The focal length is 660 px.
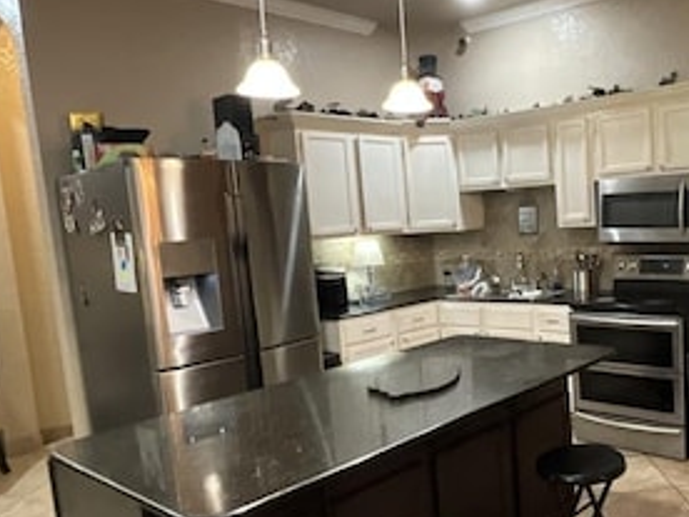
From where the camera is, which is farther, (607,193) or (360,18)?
(360,18)

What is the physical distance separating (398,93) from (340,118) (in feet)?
6.21

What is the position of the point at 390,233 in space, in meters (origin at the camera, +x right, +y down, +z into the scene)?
(0.40, -0.18, 5.03)

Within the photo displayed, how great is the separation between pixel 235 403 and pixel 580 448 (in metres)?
1.27

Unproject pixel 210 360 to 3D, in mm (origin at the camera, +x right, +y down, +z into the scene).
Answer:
(-653, 561, 3829)

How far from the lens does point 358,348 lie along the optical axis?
14.5 feet

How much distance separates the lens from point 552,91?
15.5ft

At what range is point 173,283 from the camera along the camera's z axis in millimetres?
3767

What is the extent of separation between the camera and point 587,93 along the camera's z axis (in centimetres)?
445

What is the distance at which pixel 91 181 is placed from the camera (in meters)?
3.83

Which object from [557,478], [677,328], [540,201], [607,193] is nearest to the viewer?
[557,478]

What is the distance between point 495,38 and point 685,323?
9.19 ft

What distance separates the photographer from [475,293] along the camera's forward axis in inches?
187

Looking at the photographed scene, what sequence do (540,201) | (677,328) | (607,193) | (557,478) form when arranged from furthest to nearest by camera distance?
(540,201), (607,193), (677,328), (557,478)

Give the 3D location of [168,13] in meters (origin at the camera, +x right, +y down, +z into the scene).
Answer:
(-0.96, -1.46, 4.46)

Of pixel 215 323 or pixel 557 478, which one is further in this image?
pixel 215 323

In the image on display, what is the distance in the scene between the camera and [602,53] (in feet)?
14.4

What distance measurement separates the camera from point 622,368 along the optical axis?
3.60 meters

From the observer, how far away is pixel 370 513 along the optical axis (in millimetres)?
2119

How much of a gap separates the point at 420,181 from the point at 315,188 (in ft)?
2.87

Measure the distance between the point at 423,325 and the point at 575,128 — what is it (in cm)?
175

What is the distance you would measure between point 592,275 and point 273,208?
81.8 inches

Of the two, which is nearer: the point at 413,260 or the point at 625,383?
the point at 625,383
